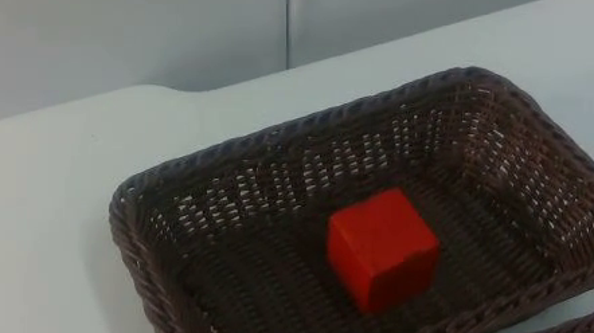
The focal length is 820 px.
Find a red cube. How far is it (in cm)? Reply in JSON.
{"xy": [383, 249], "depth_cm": 48.4}
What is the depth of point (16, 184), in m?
0.612
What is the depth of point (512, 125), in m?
0.562
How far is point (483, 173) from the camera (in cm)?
58.6
